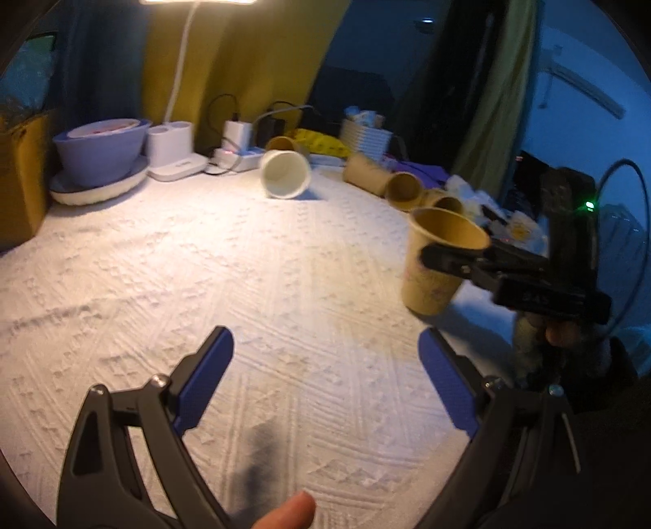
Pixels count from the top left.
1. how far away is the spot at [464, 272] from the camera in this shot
15.6 cm from the camera.
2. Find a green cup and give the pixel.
There isn't a green cup in this view.
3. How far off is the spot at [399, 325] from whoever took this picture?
It's 21.4 cm away.
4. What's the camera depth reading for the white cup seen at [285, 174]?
Around 34.2 cm.
